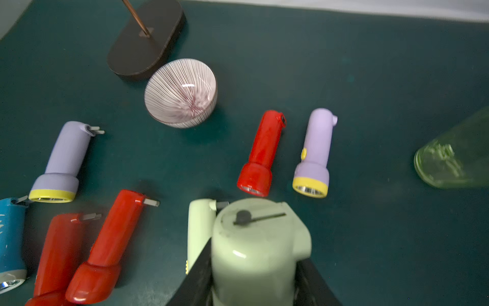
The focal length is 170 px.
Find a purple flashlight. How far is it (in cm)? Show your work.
Position in the image: (311, 175)
Edge pixels: (308, 196), (325, 109)
Size in pixels = √((325 − 308)² + (196 − 109)²) = 89 px
True size ≈ 12.7 cm
Distance = focal length × true size ÷ size in pixels = 170 × 12.7 ÷ 89 = 24.3 cm
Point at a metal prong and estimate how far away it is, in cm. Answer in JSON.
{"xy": [94, 216], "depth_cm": 25.5}
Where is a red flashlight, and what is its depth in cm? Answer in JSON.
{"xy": [255, 176], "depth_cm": 23.4}
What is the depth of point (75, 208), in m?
0.275
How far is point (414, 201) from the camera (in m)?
0.246
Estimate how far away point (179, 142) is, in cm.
30.4
